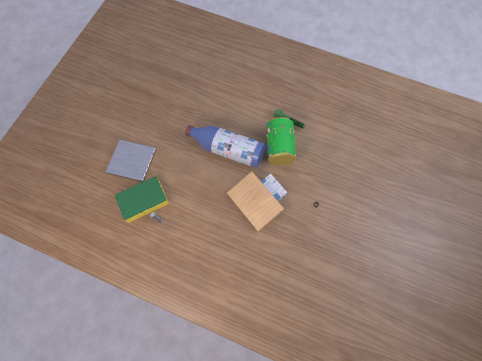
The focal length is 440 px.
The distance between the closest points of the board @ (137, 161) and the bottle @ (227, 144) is 0.090 m.
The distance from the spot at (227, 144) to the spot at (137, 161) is 0.253 m.
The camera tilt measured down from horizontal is 70 degrees.
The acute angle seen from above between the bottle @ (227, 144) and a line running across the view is 22 degrees.
